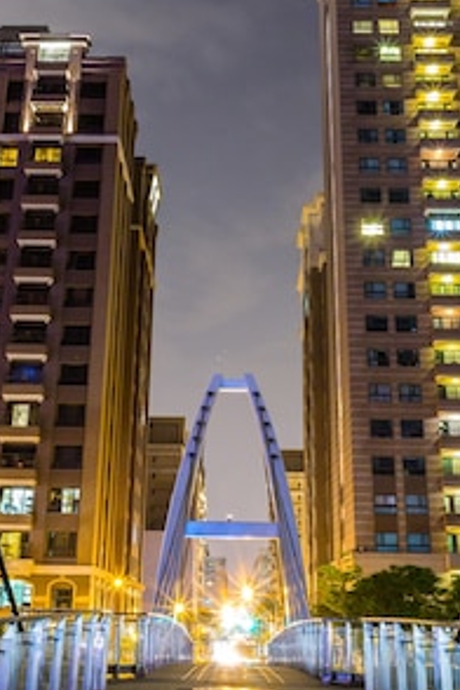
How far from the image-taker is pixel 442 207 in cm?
7258

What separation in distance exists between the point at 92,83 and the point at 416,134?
25185mm

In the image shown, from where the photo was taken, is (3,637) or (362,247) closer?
(3,637)

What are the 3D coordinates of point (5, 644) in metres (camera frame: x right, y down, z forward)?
(-1.86, 2.45, 8.80)

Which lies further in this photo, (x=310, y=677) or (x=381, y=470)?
(x=381, y=470)

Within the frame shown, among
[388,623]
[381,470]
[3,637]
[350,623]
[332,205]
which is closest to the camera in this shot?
[3,637]

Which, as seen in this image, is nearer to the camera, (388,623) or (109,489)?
(388,623)

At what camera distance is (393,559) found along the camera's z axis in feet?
213

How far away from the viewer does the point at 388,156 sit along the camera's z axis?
243 feet

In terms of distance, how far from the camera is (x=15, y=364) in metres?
68.5

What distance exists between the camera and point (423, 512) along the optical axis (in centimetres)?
6637

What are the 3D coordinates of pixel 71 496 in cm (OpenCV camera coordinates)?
(-998, 934, 6536)

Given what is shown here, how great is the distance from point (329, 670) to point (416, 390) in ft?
155

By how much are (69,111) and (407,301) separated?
1134 inches

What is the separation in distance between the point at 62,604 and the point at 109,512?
865cm

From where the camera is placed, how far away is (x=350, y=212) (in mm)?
72438

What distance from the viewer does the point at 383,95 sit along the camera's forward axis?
2975 inches

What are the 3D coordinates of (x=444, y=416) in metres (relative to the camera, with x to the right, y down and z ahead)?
(14.28, 4.61, 68.31)

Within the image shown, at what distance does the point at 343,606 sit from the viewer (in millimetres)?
54912

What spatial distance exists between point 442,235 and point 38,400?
100.0 feet

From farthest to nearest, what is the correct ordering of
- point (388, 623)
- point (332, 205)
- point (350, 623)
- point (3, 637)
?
1. point (332, 205)
2. point (350, 623)
3. point (388, 623)
4. point (3, 637)

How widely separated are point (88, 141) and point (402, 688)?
217 feet

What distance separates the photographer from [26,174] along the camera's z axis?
72824mm
